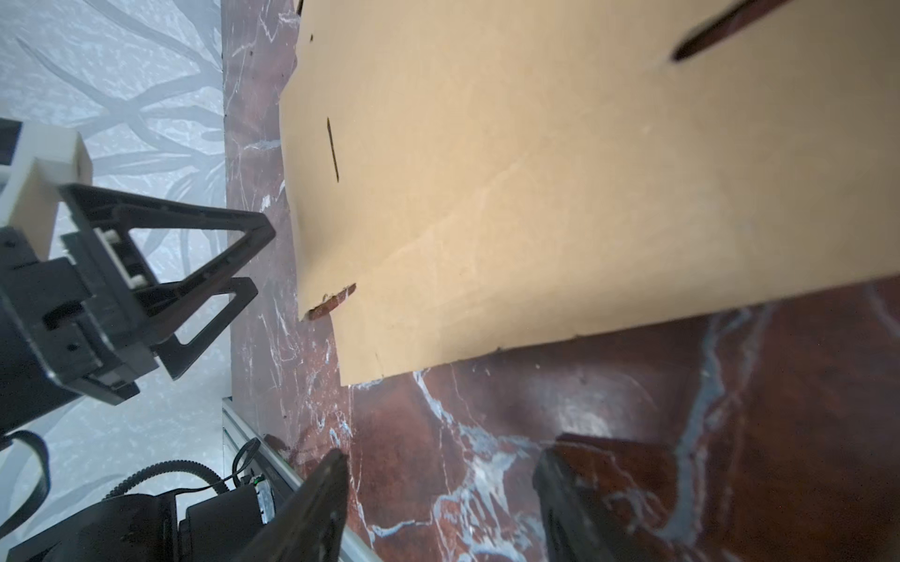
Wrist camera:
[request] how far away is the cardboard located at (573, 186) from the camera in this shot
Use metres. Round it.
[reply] 0.09 m.
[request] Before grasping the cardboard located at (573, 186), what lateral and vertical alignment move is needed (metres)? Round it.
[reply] Right 0.04 m and up 0.07 m.
